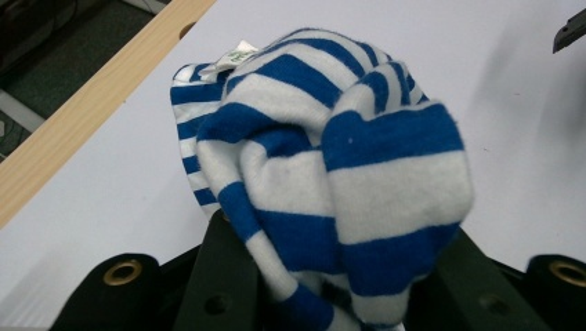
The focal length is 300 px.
Which is closer to the camera if you compare the point at 134,64 and the point at 430,229? Use a full sentence.
Of the point at 430,229 and the point at 134,64, the one nearer the lens is the point at 430,229.
Farther one, the point at 401,202 or the point at 25,202? Use a full sentence.
Given the point at 401,202 and the point at 25,202, the farther one from the lens is the point at 25,202.
What's the depth to the point at 535,262 (inches)? Use a full sentence.
The picture puts the point at 535,262 at a depth of 3 inches.
camera to the point at 260,144 distance pls
Answer in inches. Use a full sentence.
The distance from the camera to the point at 260,144 is 3 inches.
Estimate how far the point at 260,144 lies from the point at 25,202 in the physical scene. Answer in inches. Use a full sentence.
Going straight from the point at 25,202 to the point at 260,144 covers 16 inches.
Can you estimate how far the point at 535,262 is from the point at 199,264 (inches)? Use a full sentence.
The vector from the point at 199,264 to the point at 535,262 has a length of 3 inches.
